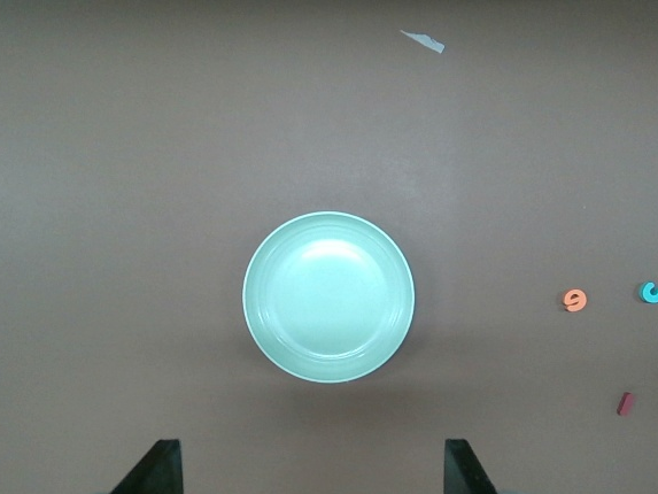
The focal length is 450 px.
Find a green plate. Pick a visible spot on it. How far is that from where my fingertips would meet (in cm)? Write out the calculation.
Where the fingertips would meet: at (314, 449), depth ≈ 16.4 cm
Green plate: at (329, 296), depth ≈ 53.3 cm
Forward = object depth − fingertip depth = 53.3 − 16.4 = 36.9 cm
Right of the fingertips ≈ -0.6 cm
Down from the fingertips ≈ -4.3 cm
Distance = √(forward² + right² + down²) = √(36.9² + (-0.6)² + (-4.3)²) = 37.2 cm
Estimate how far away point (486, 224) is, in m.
0.52
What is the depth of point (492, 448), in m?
0.54
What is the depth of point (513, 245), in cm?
52.4
